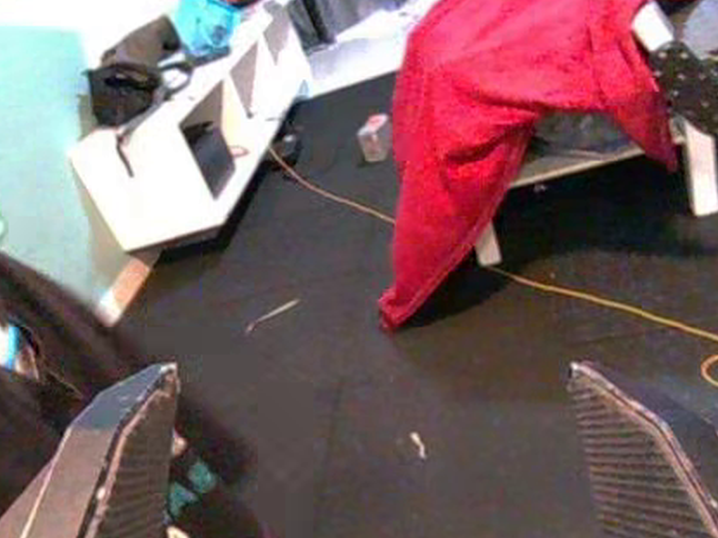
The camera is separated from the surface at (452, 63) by 123 cm.
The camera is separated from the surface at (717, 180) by 141 cm.
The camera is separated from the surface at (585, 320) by 127 cm.
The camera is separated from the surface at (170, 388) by 11 cm.
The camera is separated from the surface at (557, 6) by 125 cm.
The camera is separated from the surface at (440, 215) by 125 cm.
